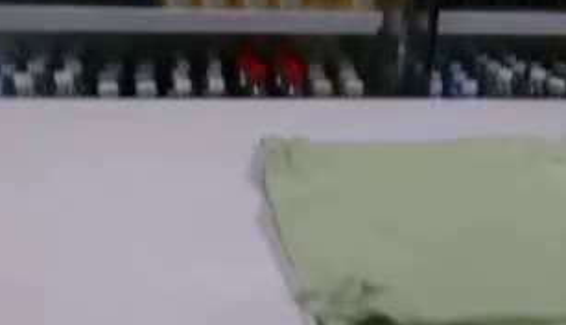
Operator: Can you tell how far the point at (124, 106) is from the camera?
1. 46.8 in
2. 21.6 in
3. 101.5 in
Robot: 2
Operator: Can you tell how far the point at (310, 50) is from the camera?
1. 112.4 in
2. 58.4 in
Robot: 2
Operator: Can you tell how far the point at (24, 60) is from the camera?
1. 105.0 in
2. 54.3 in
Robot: 2
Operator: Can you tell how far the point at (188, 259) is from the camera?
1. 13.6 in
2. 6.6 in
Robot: 1
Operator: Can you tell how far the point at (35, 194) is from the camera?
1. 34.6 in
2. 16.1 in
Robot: 2
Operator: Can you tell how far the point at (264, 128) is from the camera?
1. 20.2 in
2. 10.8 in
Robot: 1
